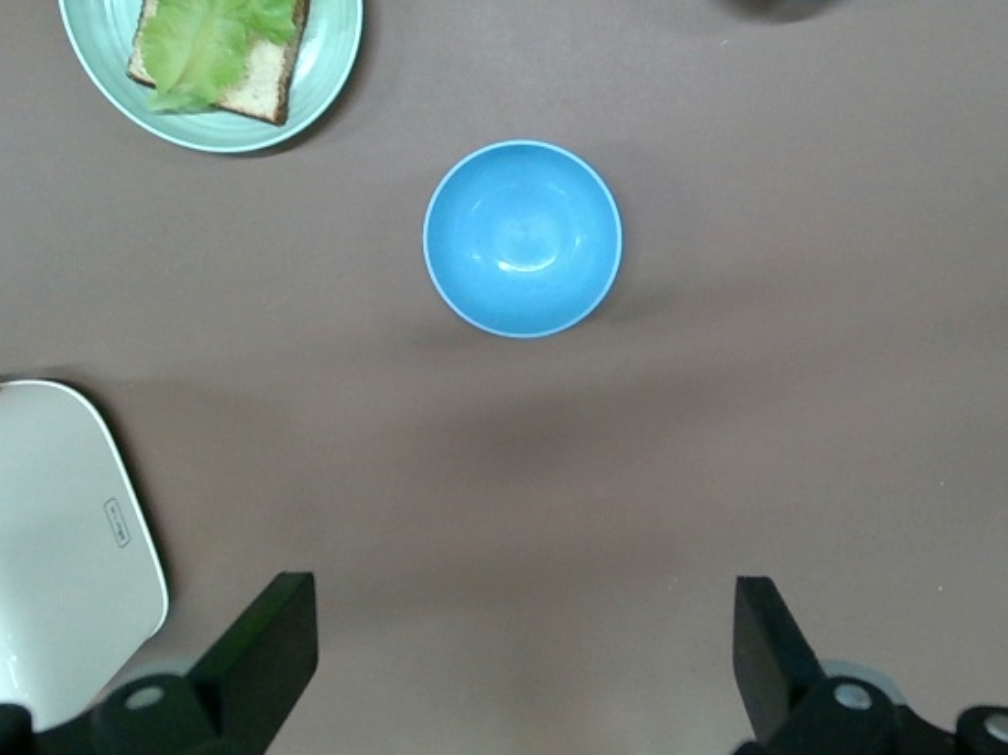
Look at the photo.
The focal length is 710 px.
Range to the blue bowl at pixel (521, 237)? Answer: 0.515 m
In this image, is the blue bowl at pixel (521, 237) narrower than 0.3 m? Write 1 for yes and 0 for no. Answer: 1
